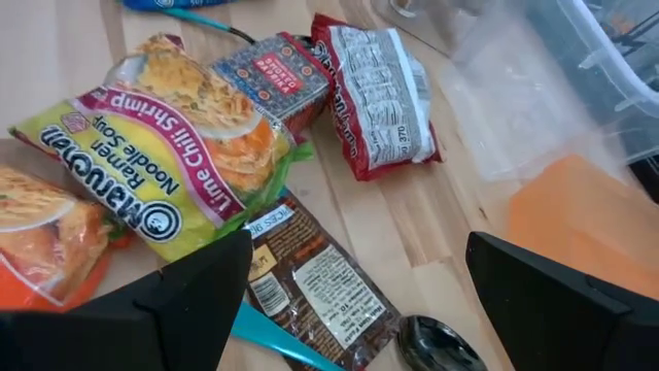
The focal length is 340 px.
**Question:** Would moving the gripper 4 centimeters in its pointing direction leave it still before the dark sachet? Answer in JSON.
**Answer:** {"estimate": true}

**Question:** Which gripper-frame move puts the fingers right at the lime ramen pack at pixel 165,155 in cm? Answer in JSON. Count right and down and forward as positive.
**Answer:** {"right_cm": -10.3, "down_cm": -0.6, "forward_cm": 8.7}

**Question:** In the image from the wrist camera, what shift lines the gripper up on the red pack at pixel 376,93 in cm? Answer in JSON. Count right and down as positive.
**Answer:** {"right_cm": 2.6, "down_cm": -3.2}

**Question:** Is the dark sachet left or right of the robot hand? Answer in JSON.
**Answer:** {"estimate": "left"}

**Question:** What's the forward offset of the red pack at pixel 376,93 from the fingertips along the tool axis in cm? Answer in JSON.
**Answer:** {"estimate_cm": 17.8}

